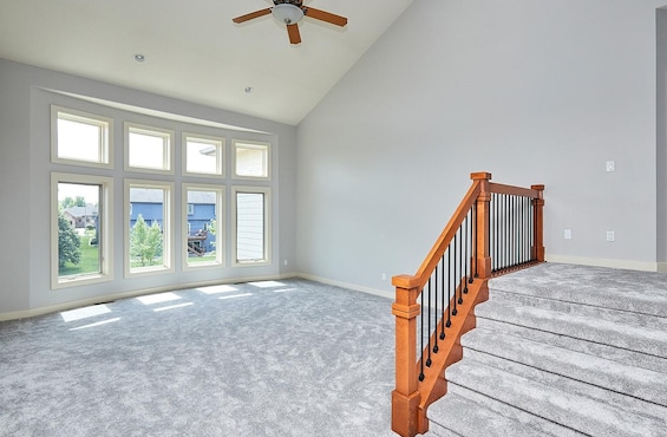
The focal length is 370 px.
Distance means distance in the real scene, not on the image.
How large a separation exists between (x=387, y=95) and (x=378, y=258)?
2753mm

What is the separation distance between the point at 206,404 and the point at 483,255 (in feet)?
8.19

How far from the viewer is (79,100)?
549 centimetres

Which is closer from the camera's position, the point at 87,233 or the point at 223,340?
the point at 223,340

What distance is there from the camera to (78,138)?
565 cm

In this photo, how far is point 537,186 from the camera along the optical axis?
437 cm

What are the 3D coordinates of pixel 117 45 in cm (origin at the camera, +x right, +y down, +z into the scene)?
(-295, -237, 497)

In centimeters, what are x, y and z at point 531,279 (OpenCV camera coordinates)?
(173, 53, 323)

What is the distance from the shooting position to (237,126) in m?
7.17

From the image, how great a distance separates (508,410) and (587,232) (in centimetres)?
273

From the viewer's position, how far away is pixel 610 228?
3.98 meters

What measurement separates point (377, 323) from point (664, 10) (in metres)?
4.55

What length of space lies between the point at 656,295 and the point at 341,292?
4540mm

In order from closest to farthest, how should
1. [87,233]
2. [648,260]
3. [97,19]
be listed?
[648,260]
[97,19]
[87,233]

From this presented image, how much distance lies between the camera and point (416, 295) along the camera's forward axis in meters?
2.35

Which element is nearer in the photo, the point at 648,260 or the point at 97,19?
the point at 648,260

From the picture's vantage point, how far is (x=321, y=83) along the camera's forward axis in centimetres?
694

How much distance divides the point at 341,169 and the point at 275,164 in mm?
1650

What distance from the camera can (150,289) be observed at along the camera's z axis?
6342mm

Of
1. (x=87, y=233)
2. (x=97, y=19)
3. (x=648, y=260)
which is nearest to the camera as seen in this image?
(x=648, y=260)

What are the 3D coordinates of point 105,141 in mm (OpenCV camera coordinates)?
(-3686, -1254, 5898)

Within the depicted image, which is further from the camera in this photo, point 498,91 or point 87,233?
point 87,233

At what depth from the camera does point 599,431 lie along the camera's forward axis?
198cm
